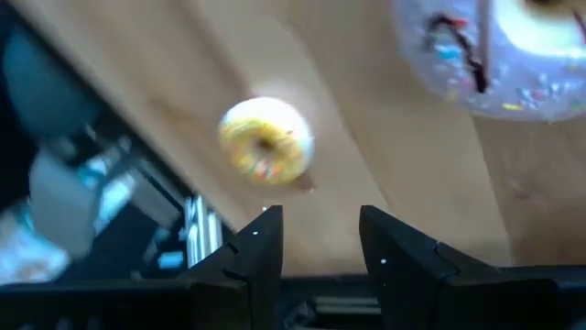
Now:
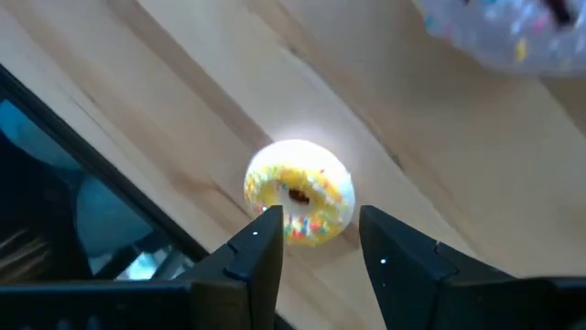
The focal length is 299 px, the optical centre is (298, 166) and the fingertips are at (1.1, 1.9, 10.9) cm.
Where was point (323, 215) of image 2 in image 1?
[284, 165]
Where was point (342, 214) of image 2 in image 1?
[300, 166]
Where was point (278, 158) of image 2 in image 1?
[256, 113]
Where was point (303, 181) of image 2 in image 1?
[273, 138]
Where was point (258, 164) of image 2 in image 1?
[237, 115]
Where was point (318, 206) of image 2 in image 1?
[281, 157]
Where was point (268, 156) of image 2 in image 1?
[247, 109]
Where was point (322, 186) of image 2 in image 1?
[288, 144]
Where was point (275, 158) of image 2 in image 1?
[252, 113]
